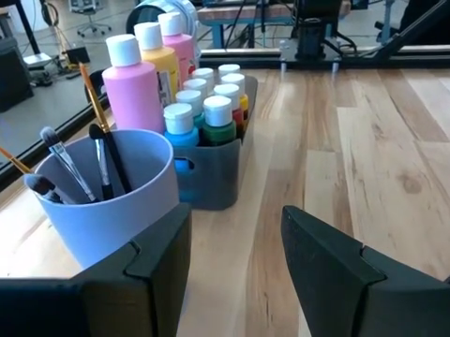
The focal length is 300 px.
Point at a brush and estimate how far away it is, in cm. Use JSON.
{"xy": [48, 135], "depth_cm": 16.3}
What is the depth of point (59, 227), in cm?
14.9
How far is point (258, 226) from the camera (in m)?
0.295
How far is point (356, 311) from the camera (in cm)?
6.1
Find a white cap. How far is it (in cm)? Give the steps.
Location: (123, 48)
Opposite edges: (119, 34), (127, 65)
Size in pixels = √((127 - 119)² + (65 - 34)²) = 32 px
True size ≈ 2.8 cm
Distance = focal length · true size / size in pixels = 300 · 2.8 / 32 = 26.2 cm
